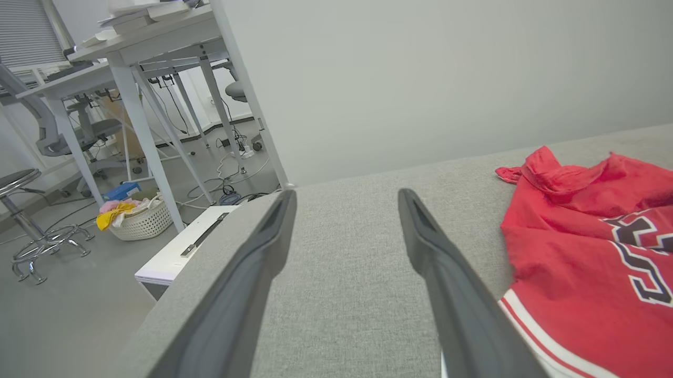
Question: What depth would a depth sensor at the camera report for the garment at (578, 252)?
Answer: 0.204 m.

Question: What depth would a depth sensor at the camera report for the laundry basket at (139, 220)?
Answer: 1.092 m.

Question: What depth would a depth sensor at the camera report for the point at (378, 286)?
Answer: 0.258 m.

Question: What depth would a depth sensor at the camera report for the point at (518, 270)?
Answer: 0.211 m.

